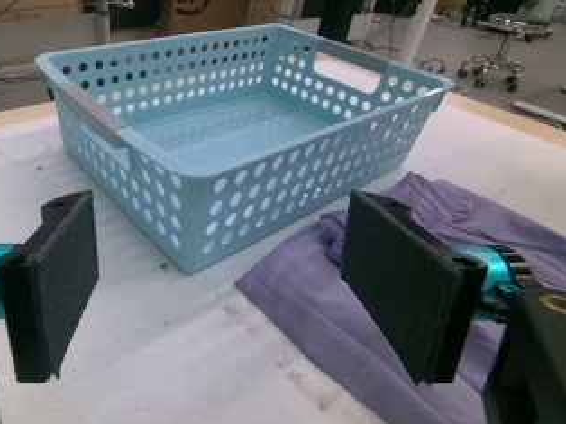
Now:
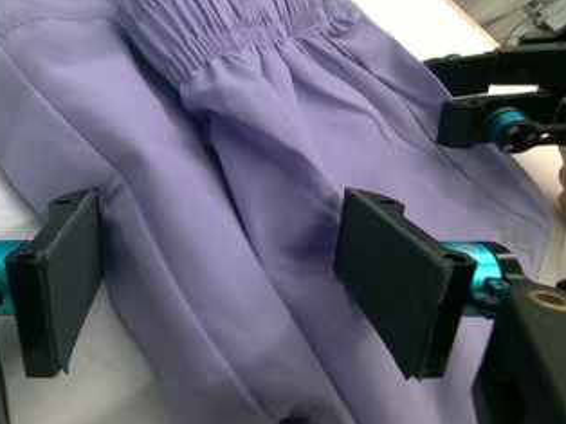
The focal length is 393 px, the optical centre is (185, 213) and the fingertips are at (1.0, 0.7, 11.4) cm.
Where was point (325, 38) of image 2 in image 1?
[452, 227]
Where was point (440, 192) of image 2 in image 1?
out of view
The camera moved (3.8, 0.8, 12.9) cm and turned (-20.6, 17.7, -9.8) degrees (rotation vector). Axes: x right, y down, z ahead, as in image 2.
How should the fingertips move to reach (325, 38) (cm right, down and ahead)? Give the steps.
In image 1: (452, 227)
Lens distortion: small
Without the rotation = (452, 227) rotated by (20.6, -17.7, 9.8) degrees = (312, 121)
Parallax in y = 121 - 38 = 83 px
Pixels from centre = 121 - 213 = -92 px
Depth = (focal length * move down - pixels from centre * move ahead) / parallax = (393 * 0.8 - (-92) * 12.9) / 83 = (314.4 - (-1186.8)) / 83 = 1501.2 / 83 = 18.1 cm
Right of the camera = (x - centre x) * depth / focal length = (325 - 185) * 18.1 / 393 = 6.4 cm
Down from the camera = (y - centre y) * depth / focal length = (38 - 213) * 18.1 / 393 = -8.1 cm
From the fingertips = (right, down, depth) - fingertips = (6.4, -8.1, 18.1) - (1.0, 0.7, 11.4) = (5.4, -8.8, 6.7) cm
Between the fingers? no
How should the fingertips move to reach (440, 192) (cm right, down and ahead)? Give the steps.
In image 1: out of view, so can't triangulate
Estimated depth ~ 18.6 cm
Right of the camera = (x - centre x) * depth / focal length = (440 - 185) * 18.6 / 393 = 12.1 cm
Down from the camera = (y - centre y) * depth / focal length = (192 - 213) * 18.6 / 393 = -1.0 cm
From the fingertips = (right, down, depth) - fingertips = (12.1, -1.0, 18.6) - (1.0, 0.7, 11.4) = (11.1, -1.7, 7.2) cm
Between the fingers? no
